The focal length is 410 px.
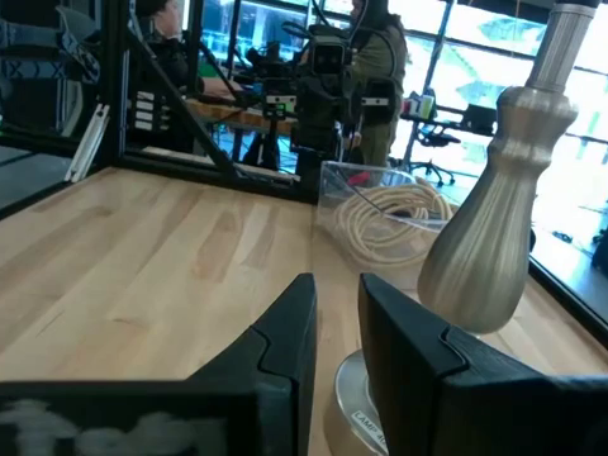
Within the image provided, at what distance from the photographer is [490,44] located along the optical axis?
3.962m

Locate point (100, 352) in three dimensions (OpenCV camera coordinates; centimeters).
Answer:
(-15.9, 9.7, 32.1)

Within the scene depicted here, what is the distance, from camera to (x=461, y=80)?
4.108m

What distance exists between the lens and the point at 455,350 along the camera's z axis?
6.8 centimetres

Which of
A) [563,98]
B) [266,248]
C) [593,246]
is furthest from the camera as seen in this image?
[593,246]

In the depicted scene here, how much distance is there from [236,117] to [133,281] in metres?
1.389

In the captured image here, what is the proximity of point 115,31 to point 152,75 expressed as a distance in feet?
0.273

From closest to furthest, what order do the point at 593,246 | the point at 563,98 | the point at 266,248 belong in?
the point at 563,98 → the point at 266,248 → the point at 593,246

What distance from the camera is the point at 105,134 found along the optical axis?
705mm

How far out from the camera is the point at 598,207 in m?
3.959

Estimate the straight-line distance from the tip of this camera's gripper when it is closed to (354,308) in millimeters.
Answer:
347

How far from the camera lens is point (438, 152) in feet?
14.881

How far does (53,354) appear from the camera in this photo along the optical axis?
12.25 inches

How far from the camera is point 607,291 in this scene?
284.1 cm

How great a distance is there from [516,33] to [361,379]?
456.9 centimetres

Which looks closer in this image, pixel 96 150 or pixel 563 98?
pixel 563 98

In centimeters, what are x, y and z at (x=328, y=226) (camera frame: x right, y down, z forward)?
(3.8, -0.3, 63.0)

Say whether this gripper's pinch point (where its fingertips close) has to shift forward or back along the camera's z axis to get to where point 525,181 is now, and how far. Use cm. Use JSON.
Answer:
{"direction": "forward", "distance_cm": 11.1}

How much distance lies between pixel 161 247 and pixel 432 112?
4.103 meters

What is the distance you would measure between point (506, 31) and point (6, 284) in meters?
4.599

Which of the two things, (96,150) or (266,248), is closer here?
(266,248)

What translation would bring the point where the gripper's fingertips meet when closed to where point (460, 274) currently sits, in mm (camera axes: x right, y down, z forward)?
(77, 8, 123)

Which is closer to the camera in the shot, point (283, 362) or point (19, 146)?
point (283, 362)

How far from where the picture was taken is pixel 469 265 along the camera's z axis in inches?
9.01

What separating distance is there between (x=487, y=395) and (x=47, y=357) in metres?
0.341

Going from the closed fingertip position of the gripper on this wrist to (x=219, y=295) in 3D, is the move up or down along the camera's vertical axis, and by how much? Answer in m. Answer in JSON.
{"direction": "down", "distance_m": 0.052}

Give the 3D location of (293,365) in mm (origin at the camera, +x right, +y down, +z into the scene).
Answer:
(-2, 21, 62)
